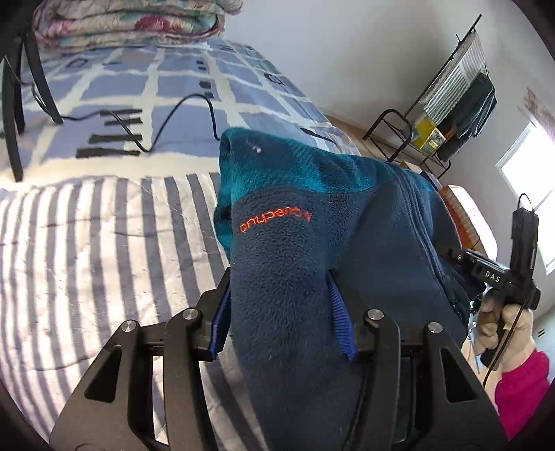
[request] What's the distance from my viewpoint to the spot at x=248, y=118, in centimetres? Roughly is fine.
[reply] ~34 cm.
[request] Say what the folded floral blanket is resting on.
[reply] It is on the bed, on top of the blue checked sheet.
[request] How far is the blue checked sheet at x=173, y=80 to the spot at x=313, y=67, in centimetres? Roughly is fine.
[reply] ~114 cm.
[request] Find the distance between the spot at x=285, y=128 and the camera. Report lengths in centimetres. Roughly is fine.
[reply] ~36 cm.
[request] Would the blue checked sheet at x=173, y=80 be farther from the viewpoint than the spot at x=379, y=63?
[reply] Nope.
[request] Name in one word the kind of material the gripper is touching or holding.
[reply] Fabric
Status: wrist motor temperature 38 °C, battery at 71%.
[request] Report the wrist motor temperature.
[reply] 38 °C
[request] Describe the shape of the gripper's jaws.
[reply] They are angular and bent, with long arms that slope outward towards the bottom of the photo.
